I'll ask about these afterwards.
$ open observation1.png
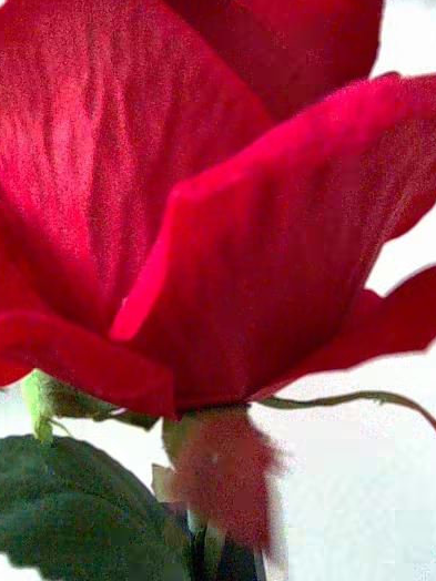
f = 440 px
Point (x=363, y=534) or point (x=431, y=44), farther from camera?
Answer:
Point (x=431, y=44).
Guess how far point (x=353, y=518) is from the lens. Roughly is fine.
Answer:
15 cm.
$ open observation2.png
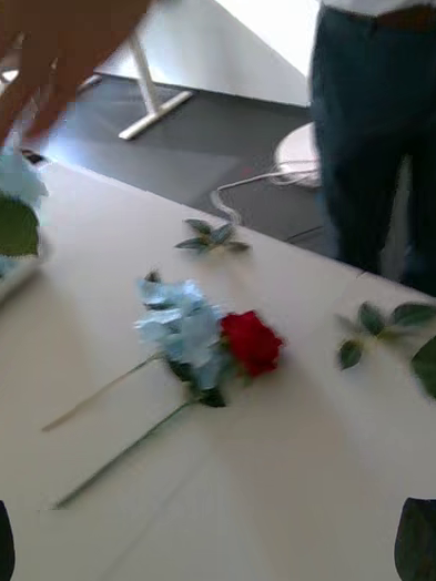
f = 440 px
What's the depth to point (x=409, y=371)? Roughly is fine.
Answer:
52 cm.
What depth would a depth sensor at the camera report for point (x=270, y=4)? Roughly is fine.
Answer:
217 cm.
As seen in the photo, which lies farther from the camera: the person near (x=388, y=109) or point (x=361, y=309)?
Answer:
The person near (x=388, y=109).
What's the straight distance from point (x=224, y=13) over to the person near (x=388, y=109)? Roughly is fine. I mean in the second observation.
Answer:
200 cm.
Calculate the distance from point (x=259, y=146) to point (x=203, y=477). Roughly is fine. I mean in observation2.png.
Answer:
213 cm.
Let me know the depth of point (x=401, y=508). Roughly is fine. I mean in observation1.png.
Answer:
15 cm.
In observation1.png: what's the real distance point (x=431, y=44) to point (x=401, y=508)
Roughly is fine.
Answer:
19 cm.
